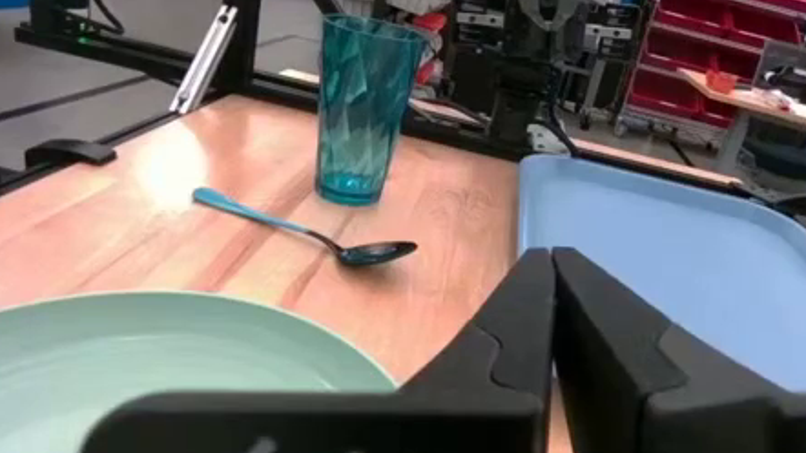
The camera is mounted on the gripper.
Going left to right through the image, is the thin light-blue handle seen at (208,196) the first of the spoon seen at (374,254) and the thin light-blue handle seen at (208,196) you would count?
(A) no (B) yes
(B) yes
To swap the places of the thin light-blue handle seen at (208,196) and the spoon seen at (374,254), which way in the image must the thin light-blue handle seen at (208,196) move, right or left?
(A) left (B) right
(B) right
Which half of the photo should I crop off to remove the part of the plate seen at (19,375), right or left?
(A) right (B) left
(B) left
